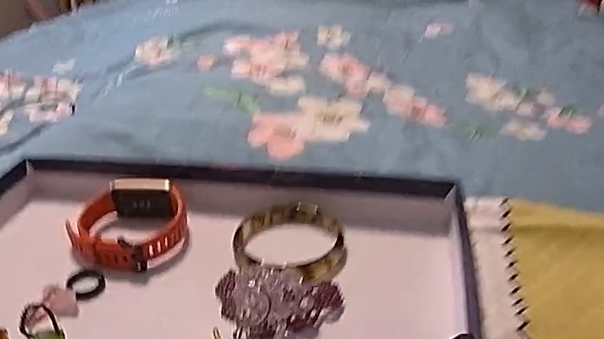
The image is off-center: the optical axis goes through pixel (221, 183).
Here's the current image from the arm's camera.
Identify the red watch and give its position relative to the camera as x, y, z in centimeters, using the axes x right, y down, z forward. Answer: -5.6, -0.2, 32.3
